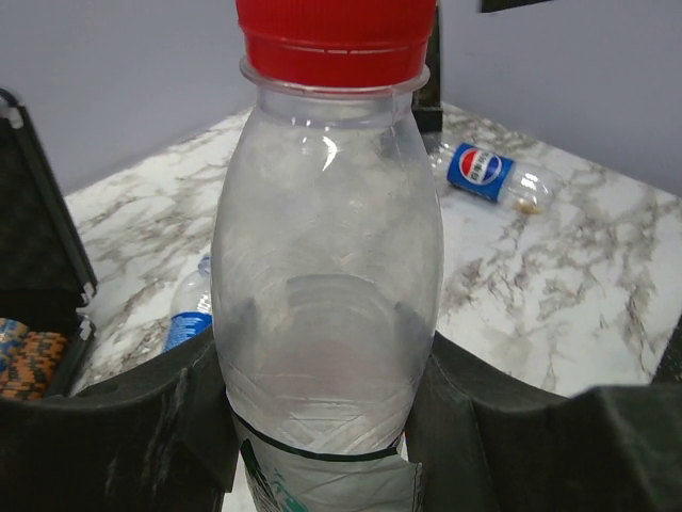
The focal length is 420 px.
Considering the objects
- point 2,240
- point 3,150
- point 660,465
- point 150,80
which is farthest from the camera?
point 150,80

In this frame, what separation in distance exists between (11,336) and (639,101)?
82.8cm

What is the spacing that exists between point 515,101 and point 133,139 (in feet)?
2.071

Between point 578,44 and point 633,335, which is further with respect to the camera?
point 578,44

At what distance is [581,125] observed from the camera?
2.190 feet

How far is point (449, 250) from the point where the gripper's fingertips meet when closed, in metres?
0.399

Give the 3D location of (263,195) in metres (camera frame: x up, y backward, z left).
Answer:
(0.012, -0.074, 0.014)

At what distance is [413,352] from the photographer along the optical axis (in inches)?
3.46

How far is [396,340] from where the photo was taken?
0.271 feet

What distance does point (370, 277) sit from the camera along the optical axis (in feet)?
0.251

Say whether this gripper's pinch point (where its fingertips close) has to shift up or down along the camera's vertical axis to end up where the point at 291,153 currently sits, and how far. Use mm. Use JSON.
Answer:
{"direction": "up", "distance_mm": 38}

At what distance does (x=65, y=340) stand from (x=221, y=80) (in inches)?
18.90

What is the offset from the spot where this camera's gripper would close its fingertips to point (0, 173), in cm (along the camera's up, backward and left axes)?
(9.1, -19.2, 27.7)

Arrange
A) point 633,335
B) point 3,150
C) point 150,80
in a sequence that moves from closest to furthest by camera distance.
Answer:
point 3,150 → point 633,335 → point 150,80

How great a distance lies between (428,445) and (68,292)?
0.433 metres

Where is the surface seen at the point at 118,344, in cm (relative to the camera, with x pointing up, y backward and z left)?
(-8.6, -43.2, 23.5)

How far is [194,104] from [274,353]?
69.3cm

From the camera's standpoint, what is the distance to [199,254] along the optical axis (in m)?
0.514

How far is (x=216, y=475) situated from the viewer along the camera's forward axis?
10.2 centimetres

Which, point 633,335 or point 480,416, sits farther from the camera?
point 633,335

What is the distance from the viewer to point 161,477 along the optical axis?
0.232 ft

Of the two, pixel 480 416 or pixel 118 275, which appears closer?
pixel 480 416

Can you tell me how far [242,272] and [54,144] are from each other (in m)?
0.621

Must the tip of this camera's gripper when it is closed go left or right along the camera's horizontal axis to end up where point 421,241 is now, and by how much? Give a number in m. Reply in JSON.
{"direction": "right", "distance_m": 0.022}

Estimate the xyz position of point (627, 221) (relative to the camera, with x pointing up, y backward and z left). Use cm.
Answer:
(5.4, -55.9, -38.3)

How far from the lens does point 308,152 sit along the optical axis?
7.3cm

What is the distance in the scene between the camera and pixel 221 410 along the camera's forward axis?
10.4 centimetres
